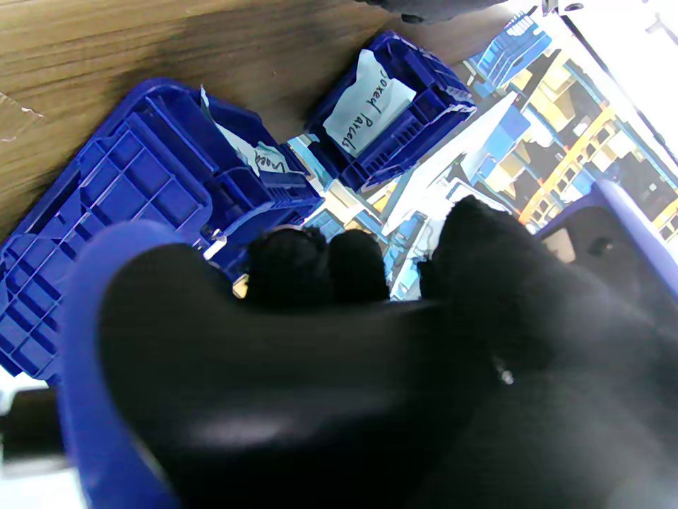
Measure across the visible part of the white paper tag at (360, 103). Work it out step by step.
Physical size ≈ 12.0 cm
Opposite edges: (330, 136), (387, 75)
Apparent size = sqrt((387 - 330)^2 + (136 - 75)^2) = 83 px
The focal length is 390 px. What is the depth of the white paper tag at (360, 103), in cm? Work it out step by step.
Distance from the camera = focal length * physical size / apparent size = 390 * 12.0 / 83 = 56.4 cm
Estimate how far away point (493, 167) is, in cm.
97.6
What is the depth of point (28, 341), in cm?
33.4
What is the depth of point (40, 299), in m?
0.320
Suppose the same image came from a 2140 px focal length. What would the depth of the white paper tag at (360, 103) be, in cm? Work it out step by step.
Distance from the camera = focal length * physical size / apparent size = 2140 * 12.0 / 83 = 309.4 cm
